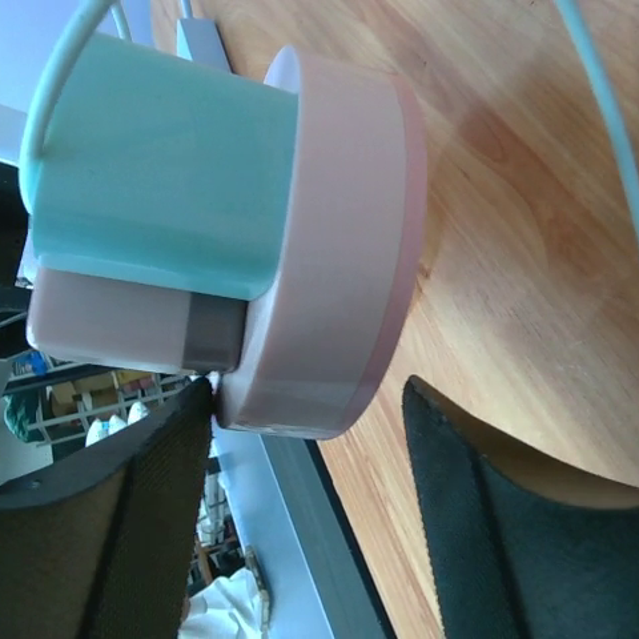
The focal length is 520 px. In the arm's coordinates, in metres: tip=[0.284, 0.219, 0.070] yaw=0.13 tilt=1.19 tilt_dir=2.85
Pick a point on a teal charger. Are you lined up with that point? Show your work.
Teal charger: pixel (156, 179)
Where the gripper would land if lowered vertically: (481, 344)
Error right in the picture ≈ 0.021 m (as if seen from straight overhead; perspective puts the point's pixel left of the landing spot)
Error up in the picture ≈ 0.067 m
Picture right, in the arm's axes = (cos(yaw), sin(yaw)) = (cos(0.13), sin(0.13)) = (0.992, 0.130)
Picture up, in the arm's axes = (-sin(yaw), cos(yaw)) = (-0.130, 0.992)
Move = error right * picture right + error up * picture up = 0.021 * (0.992, 0.130) + 0.067 * (-0.130, 0.992) = (0.012, 0.069) m
Goal = tip + move = (0.284, 0.219) + (0.012, 0.069) = (0.296, 0.288) m
Distance to move = sqrt(0.012^2 + 0.069^2) = 0.070 m
Lined up (within 0.02 m)? 0.070 >= 0.02, so no
